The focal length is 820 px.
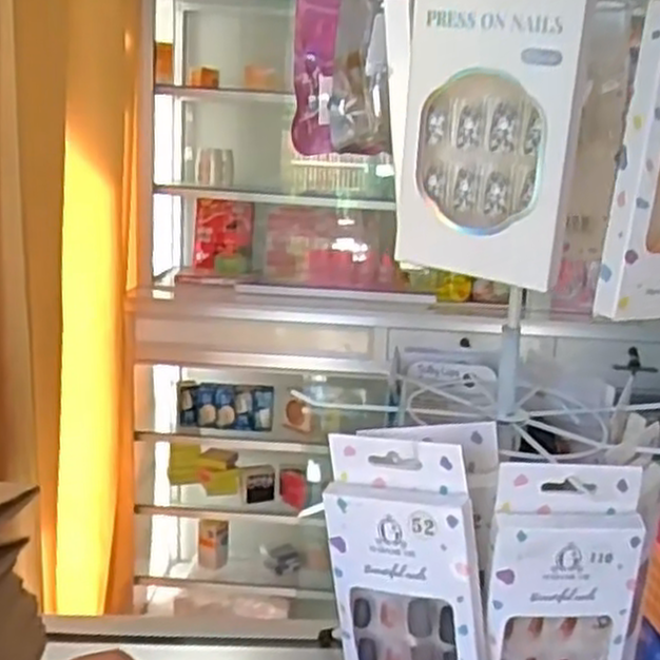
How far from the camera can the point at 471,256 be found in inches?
13.34

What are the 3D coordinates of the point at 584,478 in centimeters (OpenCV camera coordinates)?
(11.6, 6.7, 37.0)

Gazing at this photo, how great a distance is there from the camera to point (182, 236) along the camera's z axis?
2.16m

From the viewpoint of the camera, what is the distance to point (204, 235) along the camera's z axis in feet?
7.06

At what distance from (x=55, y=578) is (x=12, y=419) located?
17.23 inches

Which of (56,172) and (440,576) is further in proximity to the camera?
(56,172)

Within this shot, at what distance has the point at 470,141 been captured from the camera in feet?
1.08

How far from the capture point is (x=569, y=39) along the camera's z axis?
0.953 feet

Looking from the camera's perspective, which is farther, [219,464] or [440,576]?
[219,464]

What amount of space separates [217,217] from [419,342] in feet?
2.22

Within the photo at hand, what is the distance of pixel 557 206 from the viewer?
31.0cm

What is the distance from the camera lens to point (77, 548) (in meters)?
1.62

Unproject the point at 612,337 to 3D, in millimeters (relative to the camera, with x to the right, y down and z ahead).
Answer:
(613, 17, 1762)

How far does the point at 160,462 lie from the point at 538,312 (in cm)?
106.3

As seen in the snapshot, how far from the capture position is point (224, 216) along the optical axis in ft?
7.03

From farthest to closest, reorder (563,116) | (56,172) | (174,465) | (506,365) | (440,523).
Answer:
(174,465), (56,172), (506,365), (440,523), (563,116)

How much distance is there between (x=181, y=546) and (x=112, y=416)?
0.80 m

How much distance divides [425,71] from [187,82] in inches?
72.82

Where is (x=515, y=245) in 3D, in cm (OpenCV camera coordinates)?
(7.4, -3.4, 32.6)

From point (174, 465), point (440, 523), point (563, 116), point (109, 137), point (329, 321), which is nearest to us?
point (563, 116)

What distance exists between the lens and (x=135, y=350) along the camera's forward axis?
1.81 m

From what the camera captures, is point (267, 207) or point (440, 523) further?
point (267, 207)

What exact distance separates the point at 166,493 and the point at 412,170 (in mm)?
1970
